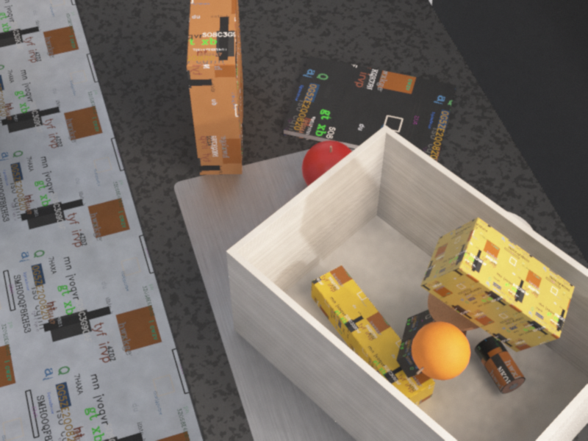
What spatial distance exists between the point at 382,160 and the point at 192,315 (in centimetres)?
30.5

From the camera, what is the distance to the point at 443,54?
1.496 metres

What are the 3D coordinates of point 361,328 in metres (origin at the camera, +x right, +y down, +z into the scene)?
(0.081, 0.128, 1.166)

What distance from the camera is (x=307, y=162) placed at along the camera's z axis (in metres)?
1.297

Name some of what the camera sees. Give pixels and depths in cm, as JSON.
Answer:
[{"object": "battery", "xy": [499, 364], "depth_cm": 114.5}]

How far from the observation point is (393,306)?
1.228 m

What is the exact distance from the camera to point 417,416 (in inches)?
37.82

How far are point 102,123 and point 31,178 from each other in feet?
0.813

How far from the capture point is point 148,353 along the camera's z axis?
2.248 m

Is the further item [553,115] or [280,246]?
[553,115]

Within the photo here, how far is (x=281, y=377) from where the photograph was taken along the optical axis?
1.173 meters

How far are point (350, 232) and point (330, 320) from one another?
0.132 metres

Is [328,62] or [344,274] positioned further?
[328,62]

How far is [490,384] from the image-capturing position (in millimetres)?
1165

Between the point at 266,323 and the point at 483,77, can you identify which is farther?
the point at 483,77

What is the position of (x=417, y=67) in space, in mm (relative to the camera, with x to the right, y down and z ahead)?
(185, -229, 1479)

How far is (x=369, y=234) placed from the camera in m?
1.293

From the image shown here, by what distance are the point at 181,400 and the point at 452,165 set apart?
1.051 metres
